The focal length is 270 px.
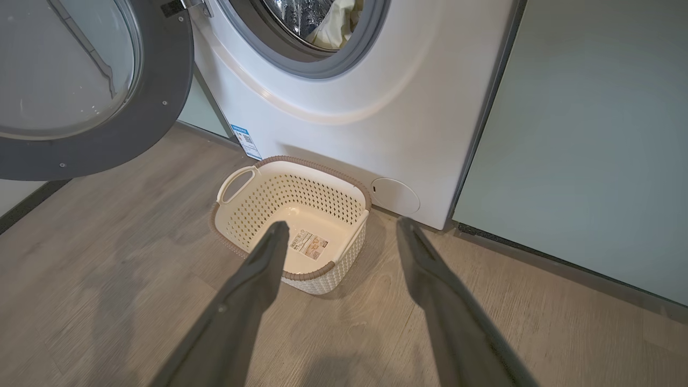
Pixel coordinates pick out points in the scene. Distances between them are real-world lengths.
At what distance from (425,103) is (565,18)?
161 mm

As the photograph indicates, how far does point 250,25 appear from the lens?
17.79 inches

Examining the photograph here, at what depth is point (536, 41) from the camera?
0.241 m

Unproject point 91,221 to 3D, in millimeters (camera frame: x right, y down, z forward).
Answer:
(-751, 90, 756)

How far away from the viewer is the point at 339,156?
0.541 m

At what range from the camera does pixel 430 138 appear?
388 millimetres

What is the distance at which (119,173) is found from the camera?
88.3 centimetres

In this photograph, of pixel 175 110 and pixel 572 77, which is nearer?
pixel 572 77

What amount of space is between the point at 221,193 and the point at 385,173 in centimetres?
32.6

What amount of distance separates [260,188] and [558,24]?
55.5 centimetres

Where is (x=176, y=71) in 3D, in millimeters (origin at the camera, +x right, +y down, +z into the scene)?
(-300, -217, 465)

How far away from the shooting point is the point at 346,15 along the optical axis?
47.7cm

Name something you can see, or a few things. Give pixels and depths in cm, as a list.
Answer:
- large round washing machine door [156,107]: 47.3 cm
- soft pale-yellow clothes [336,24]: 48.7 cm
- big white front-loading washing machine [344,124]: 46.5 cm

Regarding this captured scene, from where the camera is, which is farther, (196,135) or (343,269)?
(196,135)

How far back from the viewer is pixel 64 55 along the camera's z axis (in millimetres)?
369

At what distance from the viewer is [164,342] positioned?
1.659ft

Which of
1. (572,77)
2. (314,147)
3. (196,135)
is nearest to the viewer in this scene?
(572,77)

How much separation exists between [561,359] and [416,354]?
23.5 cm
